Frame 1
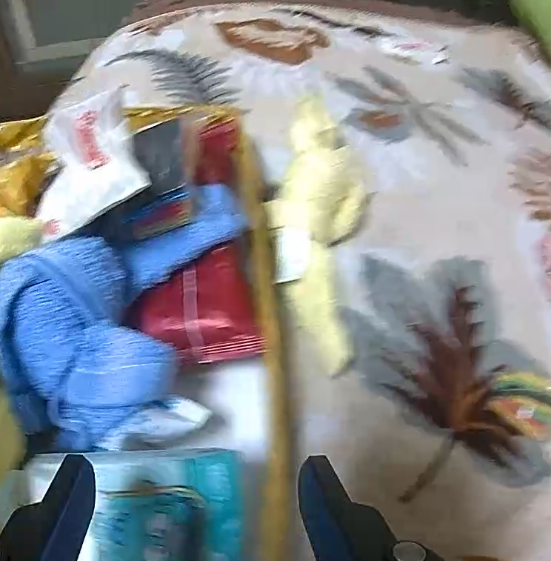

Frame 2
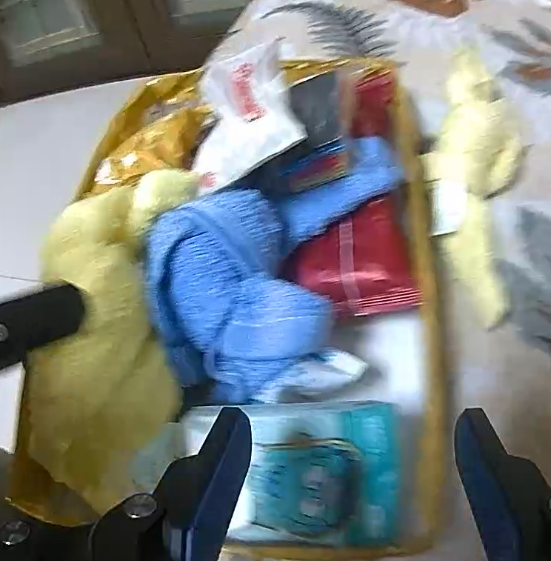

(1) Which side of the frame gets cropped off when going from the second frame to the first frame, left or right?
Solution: Left
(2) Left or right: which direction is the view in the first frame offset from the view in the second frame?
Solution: Right
